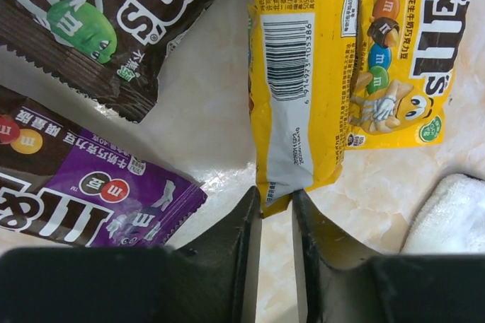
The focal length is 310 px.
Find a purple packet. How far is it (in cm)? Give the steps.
Position in the image: (78, 189)
Opposite edges: (41, 237), (91, 132)
Apparent span = √((91 - 41)² + (237 - 132)²) = 116 px
True span ≈ 4.5 cm
Distance = focal length × true span / apparent span = 310 × 4.5 / 116 = 12.0 cm
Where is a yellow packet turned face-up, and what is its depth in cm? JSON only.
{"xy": [404, 54], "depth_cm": 13.9}
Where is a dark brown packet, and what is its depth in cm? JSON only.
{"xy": [93, 26], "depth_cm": 10.4}
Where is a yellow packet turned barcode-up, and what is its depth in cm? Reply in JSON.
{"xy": [293, 83], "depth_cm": 11.3}
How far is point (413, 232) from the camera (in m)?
0.22
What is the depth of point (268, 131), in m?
0.12
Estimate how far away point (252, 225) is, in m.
0.10
